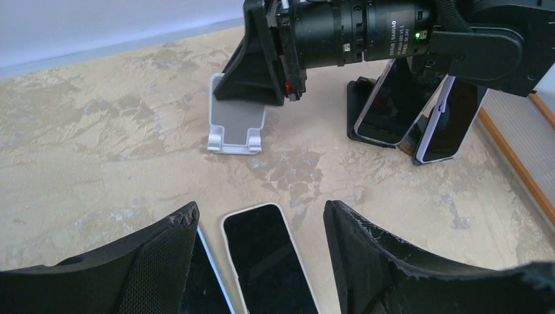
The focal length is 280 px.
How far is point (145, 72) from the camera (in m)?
0.394
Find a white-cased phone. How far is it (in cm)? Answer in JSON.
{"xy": [268, 256], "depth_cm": 30.5}
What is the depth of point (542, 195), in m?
0.440
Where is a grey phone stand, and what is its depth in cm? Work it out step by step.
Position in the image: (237, 125)
Edges: (209, 113), (264, 114)
Apparent span = sqrt((264 - 209)^2 + (114 - 113)^2) = 55 px
Physical span: about 6.4 cm
Distance from the camera = focal length * physical span / apparent span = 280 * 6.4 / 55 = 32.6 cm
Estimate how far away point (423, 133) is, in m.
0.403
